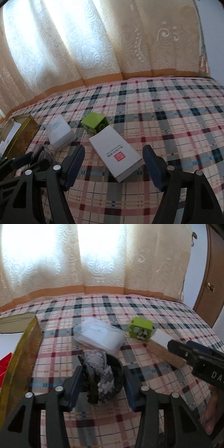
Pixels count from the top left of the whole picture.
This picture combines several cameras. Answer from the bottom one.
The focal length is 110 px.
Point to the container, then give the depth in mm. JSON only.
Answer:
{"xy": [98, 336], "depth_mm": 162}

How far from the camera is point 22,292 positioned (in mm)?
247

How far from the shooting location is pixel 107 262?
0.913ft

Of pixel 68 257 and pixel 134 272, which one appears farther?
pixel 134 272

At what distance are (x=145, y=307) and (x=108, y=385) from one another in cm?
29.2

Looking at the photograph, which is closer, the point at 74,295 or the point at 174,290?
the point at 74,295

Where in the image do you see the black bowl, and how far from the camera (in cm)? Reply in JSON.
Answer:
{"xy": [113, 372], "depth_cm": 10.6}

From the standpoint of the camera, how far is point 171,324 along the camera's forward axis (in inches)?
10.72

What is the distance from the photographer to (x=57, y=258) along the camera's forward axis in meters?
0.22

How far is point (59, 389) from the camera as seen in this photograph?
67mm

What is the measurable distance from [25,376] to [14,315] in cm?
14.0

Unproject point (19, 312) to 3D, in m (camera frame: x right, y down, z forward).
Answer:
(-0.302, -0.085, 0.240)

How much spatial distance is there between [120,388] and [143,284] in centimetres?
39.2

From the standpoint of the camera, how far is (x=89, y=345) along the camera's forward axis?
0.530ft

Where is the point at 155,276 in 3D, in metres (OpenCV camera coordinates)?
(0.178, -0.238, 0.349)

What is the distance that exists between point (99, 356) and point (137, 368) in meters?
0.07

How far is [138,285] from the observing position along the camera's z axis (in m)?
0.37

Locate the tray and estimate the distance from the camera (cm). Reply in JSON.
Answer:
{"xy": [19, 365], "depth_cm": 8.9}

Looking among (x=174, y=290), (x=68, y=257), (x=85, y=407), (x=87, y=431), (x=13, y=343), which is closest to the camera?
(x=87, y=431)

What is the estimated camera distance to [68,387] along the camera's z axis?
0.07m
